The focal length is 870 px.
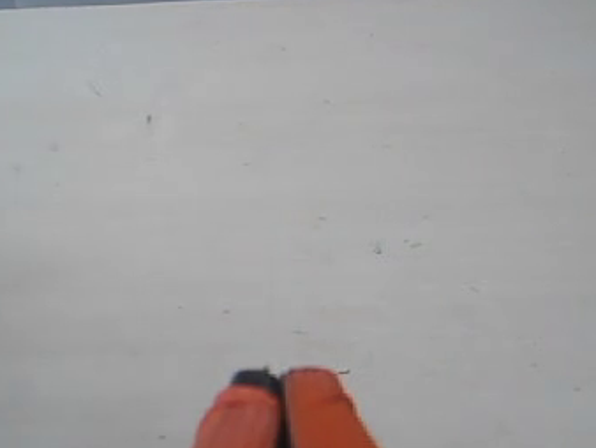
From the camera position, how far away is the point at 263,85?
21.59 inches

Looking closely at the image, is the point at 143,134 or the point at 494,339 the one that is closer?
the point at 494,339

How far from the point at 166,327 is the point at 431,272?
0.123 metres

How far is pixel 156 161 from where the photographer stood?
19.10 inches

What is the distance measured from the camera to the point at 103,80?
0.563m

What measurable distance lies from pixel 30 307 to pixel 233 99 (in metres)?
0.199

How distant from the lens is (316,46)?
1.935 ft

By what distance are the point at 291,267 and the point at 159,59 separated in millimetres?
235

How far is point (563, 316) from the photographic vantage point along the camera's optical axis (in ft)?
1.243

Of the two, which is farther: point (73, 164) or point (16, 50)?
point (16, 50)

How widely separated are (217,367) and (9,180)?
189mm

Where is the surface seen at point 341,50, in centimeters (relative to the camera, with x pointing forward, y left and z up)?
(58.3, -2.9, 11.7)

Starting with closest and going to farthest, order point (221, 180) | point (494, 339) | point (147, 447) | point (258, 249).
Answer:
point (147, 447) < point (494, 339) < point (258, 249) < point (221, 180)

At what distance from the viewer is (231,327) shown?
1.250 ft

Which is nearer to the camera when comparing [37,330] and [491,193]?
[37,330]

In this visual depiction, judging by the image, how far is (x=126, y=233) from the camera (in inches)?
17.14

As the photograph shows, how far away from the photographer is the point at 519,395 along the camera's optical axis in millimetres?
346

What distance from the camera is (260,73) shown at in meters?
0.561

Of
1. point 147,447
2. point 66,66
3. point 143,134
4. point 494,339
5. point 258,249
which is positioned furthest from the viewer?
point 66,66

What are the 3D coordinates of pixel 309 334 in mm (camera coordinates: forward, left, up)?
(376, -5, -48)

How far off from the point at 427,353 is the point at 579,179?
0.151 metres

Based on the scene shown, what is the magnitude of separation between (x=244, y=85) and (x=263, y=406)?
18.12 inches

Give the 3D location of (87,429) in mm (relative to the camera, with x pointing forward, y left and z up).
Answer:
(342, 82, -80)
